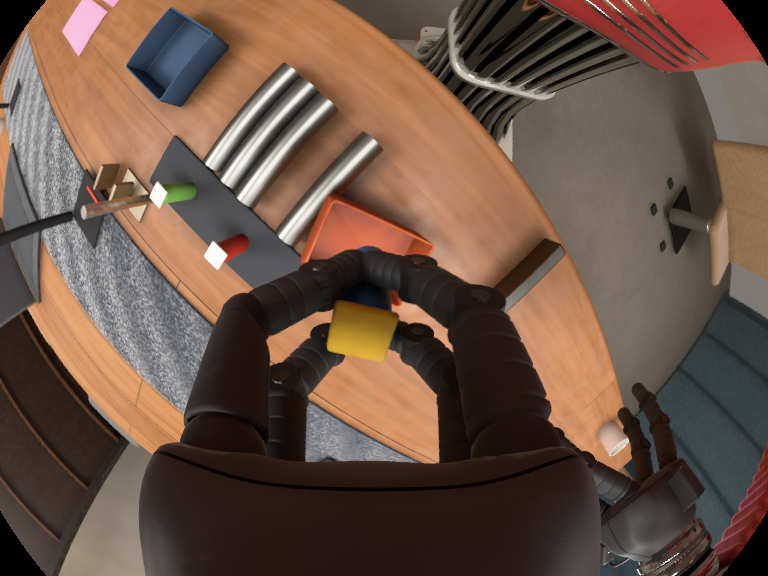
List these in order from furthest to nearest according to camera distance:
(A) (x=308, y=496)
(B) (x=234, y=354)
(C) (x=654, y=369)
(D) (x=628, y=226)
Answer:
(C) (x=654, y=369), (D) (x=628, y=226), (B) (x=234, y=354), (A) (x=308, y=496)

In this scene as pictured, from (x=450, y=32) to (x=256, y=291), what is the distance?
62.7 centimetres

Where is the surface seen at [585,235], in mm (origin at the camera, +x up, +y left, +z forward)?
(276, -1058, 1109)

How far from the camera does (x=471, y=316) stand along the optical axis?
7.3cm

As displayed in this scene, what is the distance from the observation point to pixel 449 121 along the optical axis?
0.974ft

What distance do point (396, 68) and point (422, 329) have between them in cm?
33.8

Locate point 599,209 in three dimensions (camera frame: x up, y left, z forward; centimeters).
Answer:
(41.8, -114.7, 105.7)

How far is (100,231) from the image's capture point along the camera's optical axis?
305mm

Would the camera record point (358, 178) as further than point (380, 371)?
No

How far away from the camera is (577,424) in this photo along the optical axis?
1.813 ft

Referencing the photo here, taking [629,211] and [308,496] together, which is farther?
[629,211]

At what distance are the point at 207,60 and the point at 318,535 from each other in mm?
468

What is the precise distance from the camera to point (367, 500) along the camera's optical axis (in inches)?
0.98

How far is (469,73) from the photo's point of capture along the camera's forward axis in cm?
39.4

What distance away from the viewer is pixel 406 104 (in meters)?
0.29

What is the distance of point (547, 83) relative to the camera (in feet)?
1.12

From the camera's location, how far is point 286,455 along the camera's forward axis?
6.8 centimetres

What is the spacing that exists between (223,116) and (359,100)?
0.20 meters

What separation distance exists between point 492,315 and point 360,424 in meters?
0.49

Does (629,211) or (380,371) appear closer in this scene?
(380,371)

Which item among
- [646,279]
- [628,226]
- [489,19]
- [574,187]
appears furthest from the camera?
[646,279]

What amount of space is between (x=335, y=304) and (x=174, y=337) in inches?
19.08

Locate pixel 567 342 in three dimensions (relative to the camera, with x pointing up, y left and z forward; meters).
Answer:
(-0.108, -0.363, 0.435)
